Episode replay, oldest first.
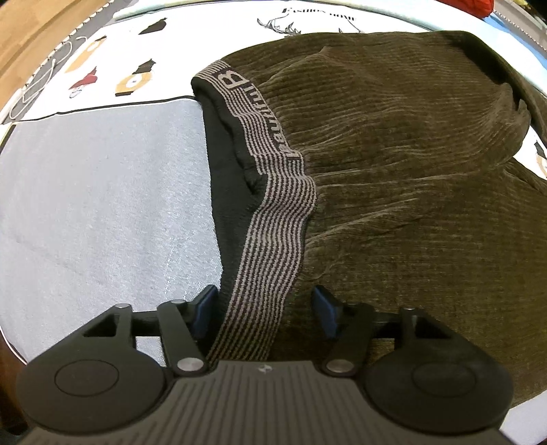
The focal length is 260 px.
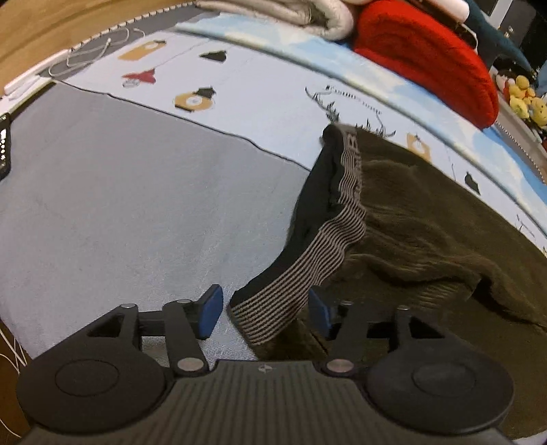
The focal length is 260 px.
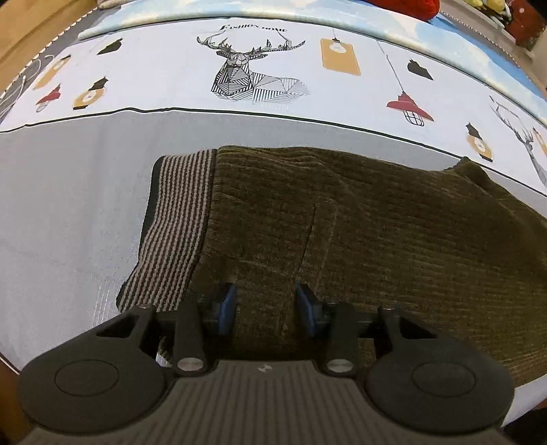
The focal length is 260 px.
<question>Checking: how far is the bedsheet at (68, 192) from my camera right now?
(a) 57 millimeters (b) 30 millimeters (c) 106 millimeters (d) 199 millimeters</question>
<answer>(d)</answer>
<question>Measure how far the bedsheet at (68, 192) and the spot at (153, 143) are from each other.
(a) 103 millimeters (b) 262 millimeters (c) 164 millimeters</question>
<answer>(a)</answer>
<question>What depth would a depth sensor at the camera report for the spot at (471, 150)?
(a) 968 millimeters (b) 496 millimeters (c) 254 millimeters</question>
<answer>(c)</answer>
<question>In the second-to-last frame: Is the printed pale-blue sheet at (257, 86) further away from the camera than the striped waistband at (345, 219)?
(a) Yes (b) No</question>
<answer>(a)</answer>
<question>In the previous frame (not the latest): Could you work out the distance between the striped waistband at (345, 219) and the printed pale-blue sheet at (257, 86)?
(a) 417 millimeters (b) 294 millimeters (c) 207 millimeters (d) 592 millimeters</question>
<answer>(b)</answer>
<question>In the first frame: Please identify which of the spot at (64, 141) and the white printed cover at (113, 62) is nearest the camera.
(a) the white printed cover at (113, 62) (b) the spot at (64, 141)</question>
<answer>(b)</answer>
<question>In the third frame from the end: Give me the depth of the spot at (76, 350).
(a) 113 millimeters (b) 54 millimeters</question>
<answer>(b)</answer>
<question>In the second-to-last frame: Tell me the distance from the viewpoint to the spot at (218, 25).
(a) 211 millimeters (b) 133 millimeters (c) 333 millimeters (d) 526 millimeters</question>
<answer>(d)</answer>
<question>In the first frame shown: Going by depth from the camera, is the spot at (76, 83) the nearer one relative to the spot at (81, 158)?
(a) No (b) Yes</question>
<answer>(a)</answer>
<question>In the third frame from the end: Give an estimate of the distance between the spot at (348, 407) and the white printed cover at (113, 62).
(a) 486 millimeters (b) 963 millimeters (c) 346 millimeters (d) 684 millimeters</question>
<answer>(a)</answer>
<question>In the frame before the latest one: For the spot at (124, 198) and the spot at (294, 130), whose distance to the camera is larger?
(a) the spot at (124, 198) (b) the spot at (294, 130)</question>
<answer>(b)</answer>
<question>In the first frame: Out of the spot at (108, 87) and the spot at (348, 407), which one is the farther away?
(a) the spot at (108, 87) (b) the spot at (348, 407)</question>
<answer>(a)</answer>
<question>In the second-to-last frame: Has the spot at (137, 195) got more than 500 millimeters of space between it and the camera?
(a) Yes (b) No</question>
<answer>(b)</answer>
